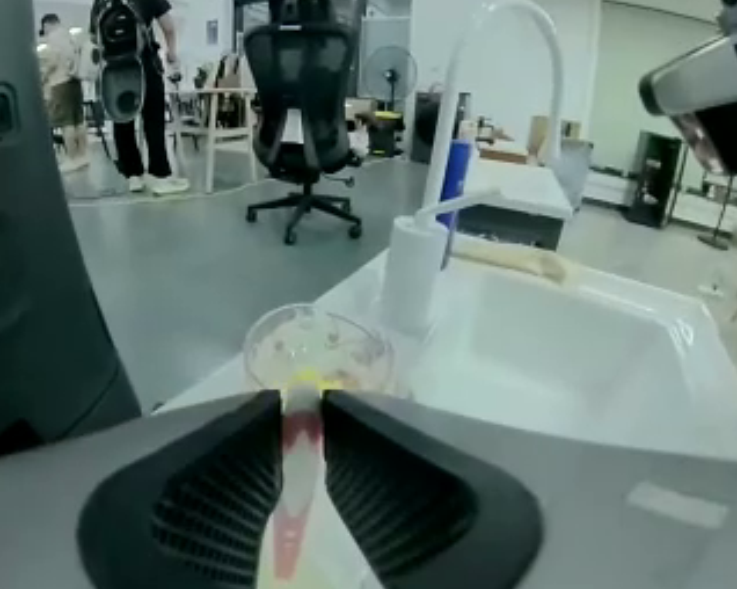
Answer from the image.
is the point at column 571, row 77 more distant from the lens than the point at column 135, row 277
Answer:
yes
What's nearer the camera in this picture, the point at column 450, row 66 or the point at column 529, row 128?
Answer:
the point at column 450, row 66
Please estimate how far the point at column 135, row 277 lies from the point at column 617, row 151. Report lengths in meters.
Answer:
5.21 m
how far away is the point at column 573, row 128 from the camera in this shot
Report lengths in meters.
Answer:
3.86 m
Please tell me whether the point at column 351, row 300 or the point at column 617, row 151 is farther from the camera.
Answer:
the point at column 617, row 151
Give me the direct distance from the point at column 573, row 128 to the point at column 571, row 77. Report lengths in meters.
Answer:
0.63 m
